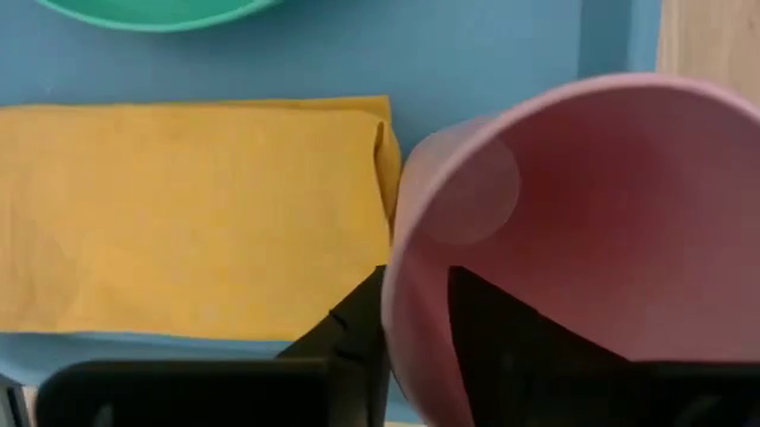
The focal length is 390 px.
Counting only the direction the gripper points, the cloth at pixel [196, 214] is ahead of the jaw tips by 3.1 inches.
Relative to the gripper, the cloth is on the left.
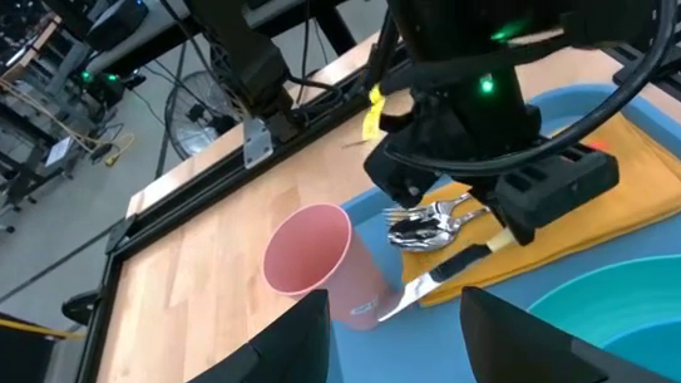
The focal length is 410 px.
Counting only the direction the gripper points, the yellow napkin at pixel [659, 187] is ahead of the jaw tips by 7.7 inches.
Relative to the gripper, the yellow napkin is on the right.
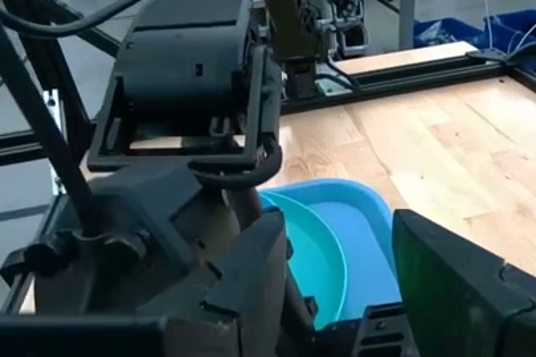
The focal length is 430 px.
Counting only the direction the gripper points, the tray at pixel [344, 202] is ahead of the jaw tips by 13.8 inches.
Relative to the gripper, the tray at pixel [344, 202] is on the right.
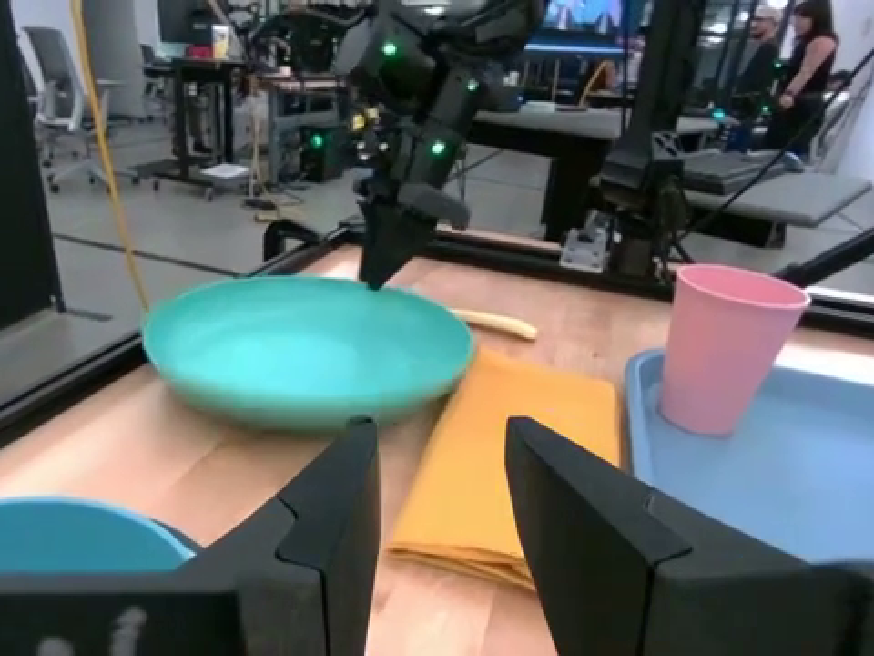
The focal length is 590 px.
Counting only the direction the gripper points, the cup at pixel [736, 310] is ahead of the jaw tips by 10.3 inches.
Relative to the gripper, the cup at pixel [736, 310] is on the right.
